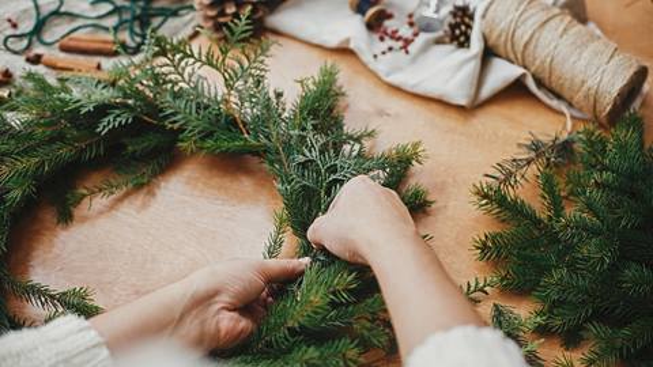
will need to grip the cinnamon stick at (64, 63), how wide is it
1.4 cm
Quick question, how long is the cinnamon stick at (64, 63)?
About 8.5 cm.
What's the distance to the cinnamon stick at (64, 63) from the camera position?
I'd say 105.0 cm.
